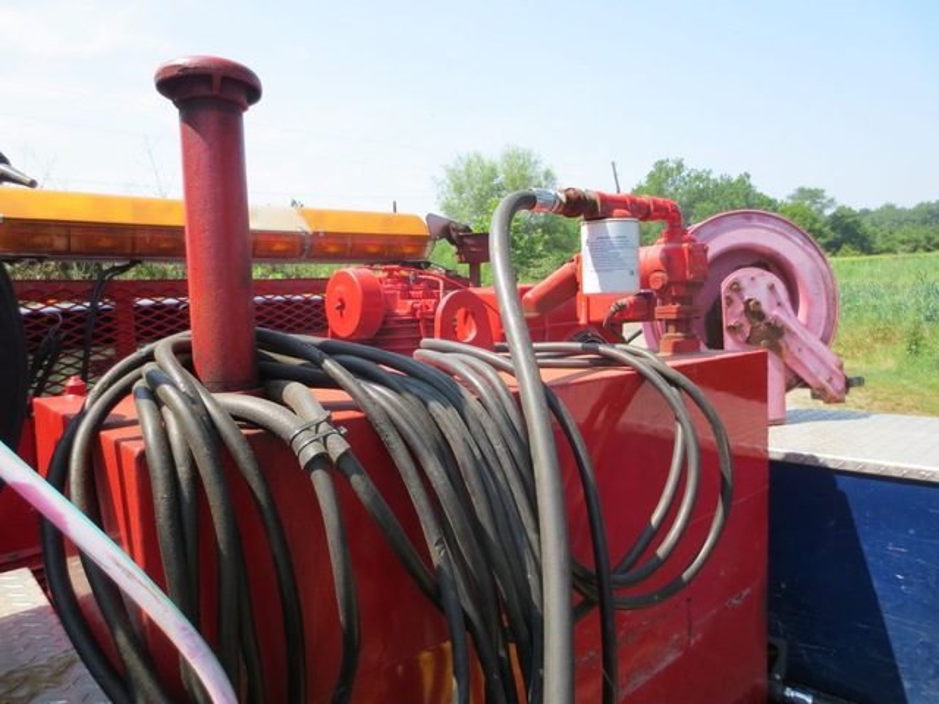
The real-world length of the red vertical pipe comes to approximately 0.48 metres.
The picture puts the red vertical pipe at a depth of 1.43 metres.
